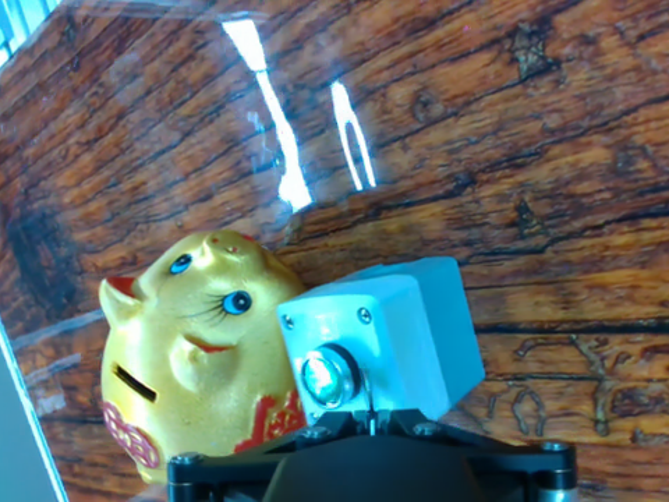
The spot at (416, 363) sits 29 cm from the camera.
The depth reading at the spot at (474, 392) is 35 cm.
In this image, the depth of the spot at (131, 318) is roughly 35 cm.
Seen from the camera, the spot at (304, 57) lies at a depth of 37 cm.
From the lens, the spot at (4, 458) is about 127 cm away.
